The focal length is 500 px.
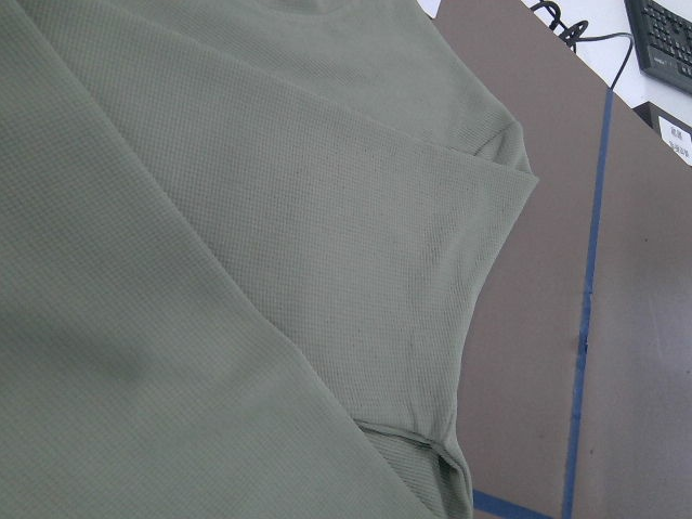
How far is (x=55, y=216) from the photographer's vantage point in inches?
8.30

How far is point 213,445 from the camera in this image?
223 mm

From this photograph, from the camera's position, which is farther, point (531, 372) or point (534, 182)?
point (534, 182)

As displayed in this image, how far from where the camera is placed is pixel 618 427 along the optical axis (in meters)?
0.373

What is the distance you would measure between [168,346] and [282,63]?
169 millimetres

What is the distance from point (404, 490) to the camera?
0.270 meters

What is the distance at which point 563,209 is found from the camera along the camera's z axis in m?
0.393

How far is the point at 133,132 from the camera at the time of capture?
0.236m

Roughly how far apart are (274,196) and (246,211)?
0.019 meters

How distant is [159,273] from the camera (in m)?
0.227

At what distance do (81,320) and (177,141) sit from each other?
0.095m

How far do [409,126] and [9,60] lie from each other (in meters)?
0.218

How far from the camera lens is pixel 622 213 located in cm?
43.3

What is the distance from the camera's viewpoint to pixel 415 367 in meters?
0.290

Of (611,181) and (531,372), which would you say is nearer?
(531,372)

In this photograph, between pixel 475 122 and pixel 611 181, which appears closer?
pixel 475 122

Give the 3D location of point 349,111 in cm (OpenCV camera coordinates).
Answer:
(0.2, -9.0, 30.5)

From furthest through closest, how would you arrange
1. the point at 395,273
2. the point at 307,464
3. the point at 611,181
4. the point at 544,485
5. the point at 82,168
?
1. the point at 611,181
2. the point at 544,485
3. the point at 395,273
4. the point at 307,464
5. the point at 82,168

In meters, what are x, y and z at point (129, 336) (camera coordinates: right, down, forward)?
(-0.092, 0.033, 0.214)

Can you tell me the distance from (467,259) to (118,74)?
0.740ft

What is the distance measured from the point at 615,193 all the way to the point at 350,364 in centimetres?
30.6

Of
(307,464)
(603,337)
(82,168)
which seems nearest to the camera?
(82,168)

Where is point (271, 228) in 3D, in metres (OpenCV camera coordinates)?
(-0.039, -0.016, 0.262)
